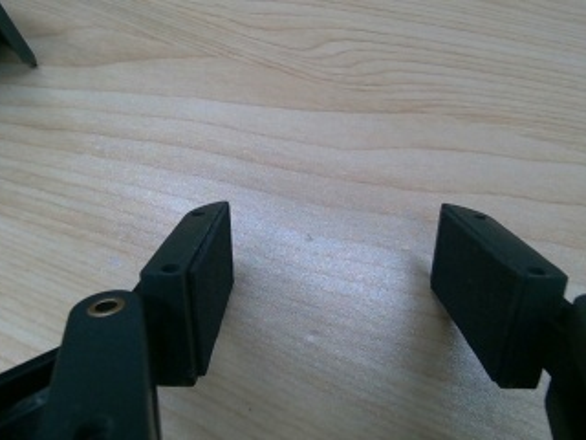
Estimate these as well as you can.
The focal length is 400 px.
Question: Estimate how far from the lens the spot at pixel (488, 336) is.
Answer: 7.2 centimeters or so.

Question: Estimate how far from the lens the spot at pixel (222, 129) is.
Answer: 13.3 centimeters or so.

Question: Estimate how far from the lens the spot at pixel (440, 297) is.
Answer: 10.0 centimeters or so.

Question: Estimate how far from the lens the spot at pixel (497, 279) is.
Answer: 7.0 centimeters or so.

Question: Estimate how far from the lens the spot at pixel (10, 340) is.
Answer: 10.0 centimeters or so.

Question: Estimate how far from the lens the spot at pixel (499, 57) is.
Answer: 14.9 centimeters or so.

